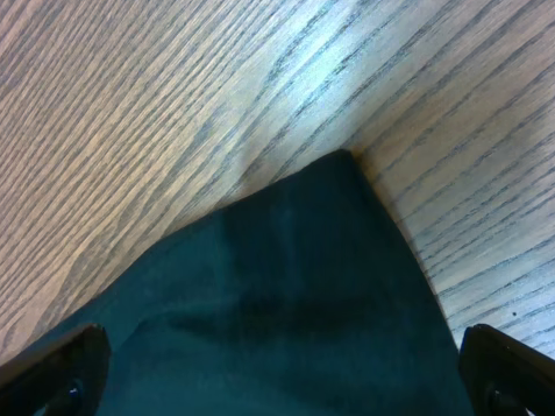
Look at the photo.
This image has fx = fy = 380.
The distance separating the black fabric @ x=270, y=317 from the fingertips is 9 centimetres.
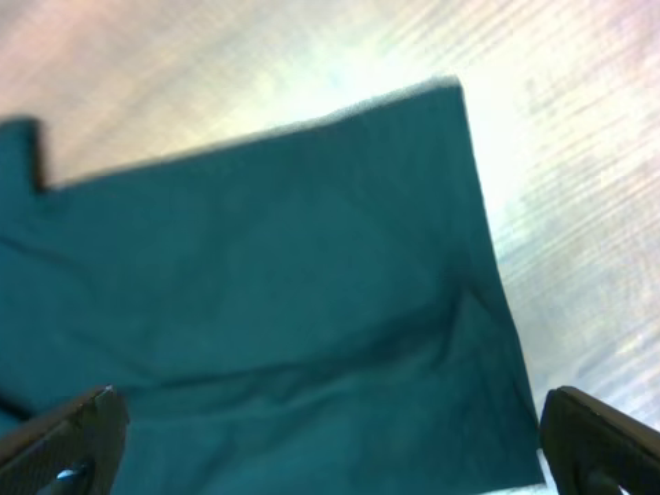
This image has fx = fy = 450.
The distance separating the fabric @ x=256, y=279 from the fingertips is 27 centimetres.
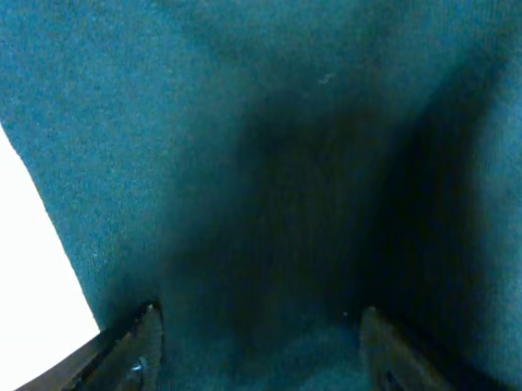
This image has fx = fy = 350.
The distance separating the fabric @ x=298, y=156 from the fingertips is 5 centimetres.
